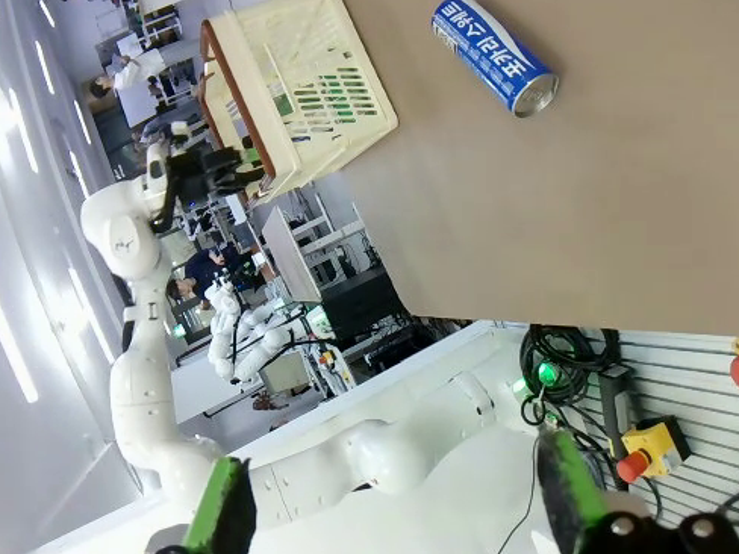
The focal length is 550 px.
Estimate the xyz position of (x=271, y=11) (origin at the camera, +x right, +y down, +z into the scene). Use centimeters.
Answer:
(-13.8, -36.6, 69.1)

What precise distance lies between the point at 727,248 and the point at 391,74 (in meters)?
0.508

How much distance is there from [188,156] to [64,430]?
3.057 m

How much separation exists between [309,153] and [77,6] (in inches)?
274.25

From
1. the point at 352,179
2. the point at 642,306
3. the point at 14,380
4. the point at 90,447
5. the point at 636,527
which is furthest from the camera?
the point at 90,447

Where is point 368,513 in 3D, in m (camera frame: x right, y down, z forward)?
(-0.010, 0.779, 1.698)

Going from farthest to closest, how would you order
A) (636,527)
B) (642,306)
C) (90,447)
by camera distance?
(90,447) > (642,306) > (636,527)

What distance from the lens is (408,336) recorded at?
371.6 centimetres

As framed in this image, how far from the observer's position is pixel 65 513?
2539mm

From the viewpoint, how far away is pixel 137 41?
5712mm

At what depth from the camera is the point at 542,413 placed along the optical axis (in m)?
0.877

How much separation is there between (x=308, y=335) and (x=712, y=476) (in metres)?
2.798

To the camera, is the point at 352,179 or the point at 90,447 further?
the point at 90,447

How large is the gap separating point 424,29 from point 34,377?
355.1 cm

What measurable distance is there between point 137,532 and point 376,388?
1010 mm

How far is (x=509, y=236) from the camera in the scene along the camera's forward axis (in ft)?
2.073

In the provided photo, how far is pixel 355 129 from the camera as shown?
73.4 centimetres

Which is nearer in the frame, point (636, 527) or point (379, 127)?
point (636, 527)

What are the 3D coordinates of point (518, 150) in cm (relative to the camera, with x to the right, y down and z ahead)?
(15.2, -13.2, 54.3)

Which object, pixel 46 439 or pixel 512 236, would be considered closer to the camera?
pixel 512 236

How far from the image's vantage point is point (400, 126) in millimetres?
769

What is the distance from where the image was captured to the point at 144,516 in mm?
1660

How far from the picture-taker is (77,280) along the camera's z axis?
15.707 feet
